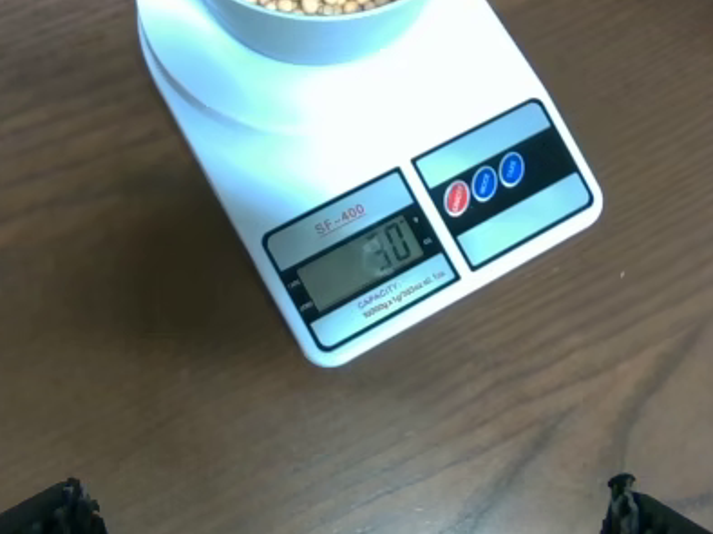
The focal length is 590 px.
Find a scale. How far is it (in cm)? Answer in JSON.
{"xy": [393, 163], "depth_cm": 25.2}
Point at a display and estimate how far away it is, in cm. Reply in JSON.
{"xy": [384, 250], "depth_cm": 24.9}
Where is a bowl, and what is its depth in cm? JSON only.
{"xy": [304, 38], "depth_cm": 20.7}
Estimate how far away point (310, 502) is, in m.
0.24
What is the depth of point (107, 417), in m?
0.25
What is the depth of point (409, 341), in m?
0.26
